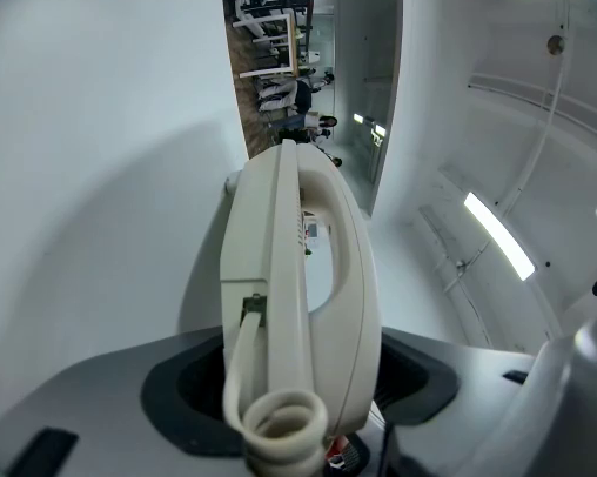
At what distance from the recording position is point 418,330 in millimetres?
1884

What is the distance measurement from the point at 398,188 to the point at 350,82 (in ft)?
16.524

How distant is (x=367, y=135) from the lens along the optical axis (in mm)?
4939

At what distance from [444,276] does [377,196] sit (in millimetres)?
1746

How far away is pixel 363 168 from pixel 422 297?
4.151 m

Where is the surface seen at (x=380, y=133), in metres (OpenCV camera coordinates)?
(1.997, -2.625, 3.775)

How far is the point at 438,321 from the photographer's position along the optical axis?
190.3 cm

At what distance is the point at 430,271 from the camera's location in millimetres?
2446

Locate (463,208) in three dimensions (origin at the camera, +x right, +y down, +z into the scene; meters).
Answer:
(2.476, -0.469, 2.048)

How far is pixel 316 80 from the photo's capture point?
3.125 metres

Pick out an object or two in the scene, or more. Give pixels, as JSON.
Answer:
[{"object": "coiled cord", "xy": [282, 429]}]

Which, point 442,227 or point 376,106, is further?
point 376,106

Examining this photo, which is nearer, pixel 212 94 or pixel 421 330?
pixel 212 94

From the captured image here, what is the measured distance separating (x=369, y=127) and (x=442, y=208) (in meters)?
3.438

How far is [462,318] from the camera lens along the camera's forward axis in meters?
1.780

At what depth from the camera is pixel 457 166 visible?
2.156 meters

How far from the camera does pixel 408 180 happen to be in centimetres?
266.6

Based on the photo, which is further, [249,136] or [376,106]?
[376,106]
